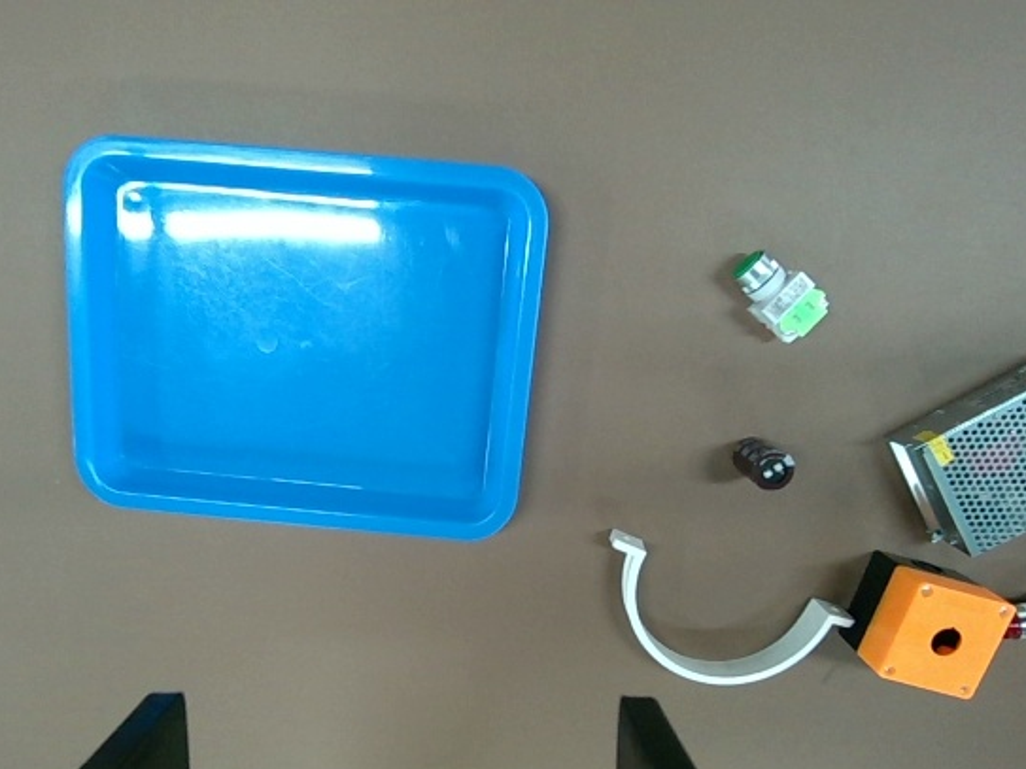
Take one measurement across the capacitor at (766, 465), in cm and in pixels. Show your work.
Real span ≈ 4.3 cm
Opposite edges: (735, 447), (789, 479)
Span in pixels = √((789 - 735)² + (479 - 447)²) = 63 px
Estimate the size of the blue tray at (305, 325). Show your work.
Real span ≈ 33.2 cm
Opposite edges: (69, 317), (532, 357)
Span in pixels = √((532 - 69)² + (357 - 317)²) = 465 px
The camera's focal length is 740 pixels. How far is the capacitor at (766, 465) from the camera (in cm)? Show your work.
Depth = focal length · real span / span in pixels = 740 · 4.3 / 63 = 50.5 cm
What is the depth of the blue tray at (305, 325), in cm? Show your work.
Depth = focal length · real span / span in pixels = 740 · 33.2 / 465 = 52.8 cm
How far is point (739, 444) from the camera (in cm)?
54.5
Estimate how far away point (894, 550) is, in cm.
56.9
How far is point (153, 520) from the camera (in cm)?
58.7
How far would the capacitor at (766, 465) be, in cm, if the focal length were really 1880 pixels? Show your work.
Depth = focal length · real span / span in pixels = 1880 · 4.3 / 63 = 128.3 cm
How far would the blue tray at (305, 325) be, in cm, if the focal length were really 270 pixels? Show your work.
Depth = focal length · real span / span in pixels = 270 · 33.2 / 465 = 19.3 cm
